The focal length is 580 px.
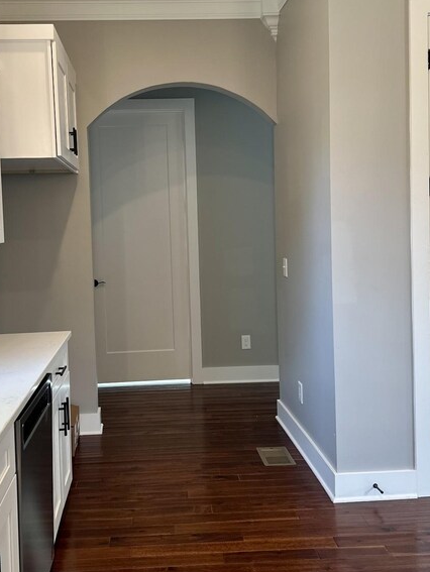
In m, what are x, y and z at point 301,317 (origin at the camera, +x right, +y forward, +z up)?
(0.50, 3.42, -0.18)

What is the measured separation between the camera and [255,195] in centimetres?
494

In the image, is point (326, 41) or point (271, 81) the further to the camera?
point (271, 81)

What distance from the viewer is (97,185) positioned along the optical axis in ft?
15.6

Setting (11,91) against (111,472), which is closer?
(11,91)

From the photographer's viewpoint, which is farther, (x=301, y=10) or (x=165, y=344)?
(x=165, y=344)

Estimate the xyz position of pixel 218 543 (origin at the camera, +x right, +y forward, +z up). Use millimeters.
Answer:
(11, 2565, -1096)

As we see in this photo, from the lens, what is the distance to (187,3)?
140 inches

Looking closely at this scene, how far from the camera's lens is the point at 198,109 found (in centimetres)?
480

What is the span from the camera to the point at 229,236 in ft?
16.2

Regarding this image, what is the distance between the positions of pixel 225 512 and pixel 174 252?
8.25 ft

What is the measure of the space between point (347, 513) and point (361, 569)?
43 centimetres

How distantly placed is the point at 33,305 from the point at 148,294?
1.35 metres

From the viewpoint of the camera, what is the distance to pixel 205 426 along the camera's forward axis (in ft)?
13.1

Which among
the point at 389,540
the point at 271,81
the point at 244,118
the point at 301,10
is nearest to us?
the point at 389,540

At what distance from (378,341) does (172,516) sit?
50.6 inches

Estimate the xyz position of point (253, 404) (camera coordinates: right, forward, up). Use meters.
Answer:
(0.29, 4.46, -0.88)

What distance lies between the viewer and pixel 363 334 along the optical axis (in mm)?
2869

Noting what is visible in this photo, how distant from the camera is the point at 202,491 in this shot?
303cm

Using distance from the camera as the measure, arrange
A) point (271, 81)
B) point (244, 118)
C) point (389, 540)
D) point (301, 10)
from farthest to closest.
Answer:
1. point (244, 118)
2. point (271, 81)
3. point (301, 10)
4. point (389, 540)

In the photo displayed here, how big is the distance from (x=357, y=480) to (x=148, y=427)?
1552 millimetres

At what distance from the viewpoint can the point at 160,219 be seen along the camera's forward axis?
4860mm

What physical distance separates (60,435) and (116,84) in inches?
86.9
